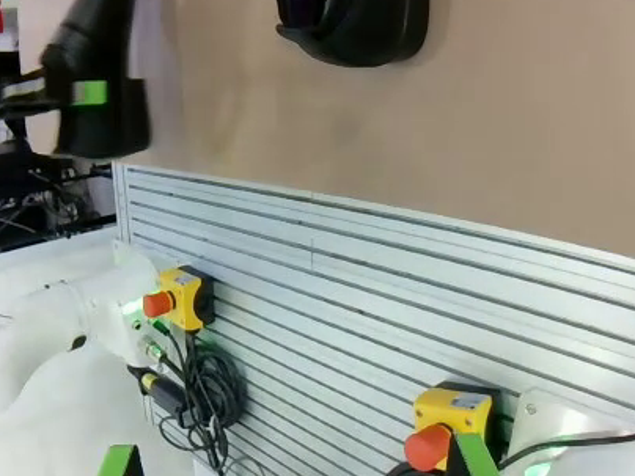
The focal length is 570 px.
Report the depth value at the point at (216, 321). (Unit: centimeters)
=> 88.3 cm
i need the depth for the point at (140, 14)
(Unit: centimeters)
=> 60.5 cm
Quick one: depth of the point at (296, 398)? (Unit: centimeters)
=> 78.3 cm
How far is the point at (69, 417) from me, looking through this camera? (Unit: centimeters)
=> 130.0 cm
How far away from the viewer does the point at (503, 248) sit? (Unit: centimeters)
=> 51.4 cm
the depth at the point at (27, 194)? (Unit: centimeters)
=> 287.5 cm
